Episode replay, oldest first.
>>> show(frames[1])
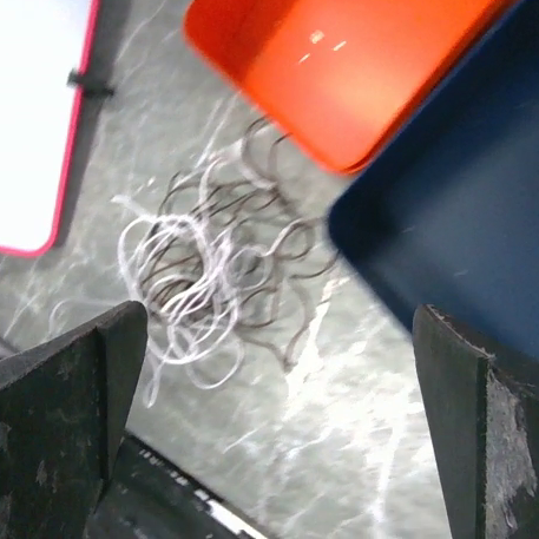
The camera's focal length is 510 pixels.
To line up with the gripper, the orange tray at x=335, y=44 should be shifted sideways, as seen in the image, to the left.
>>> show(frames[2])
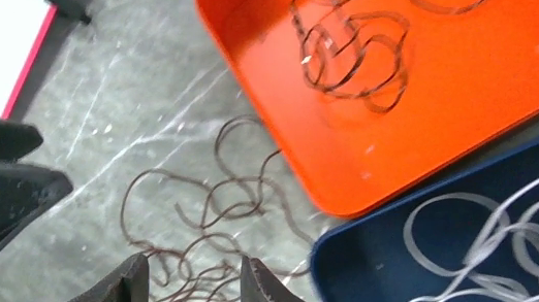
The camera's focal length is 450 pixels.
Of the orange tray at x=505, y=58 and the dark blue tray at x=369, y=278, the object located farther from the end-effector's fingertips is the orange tray.
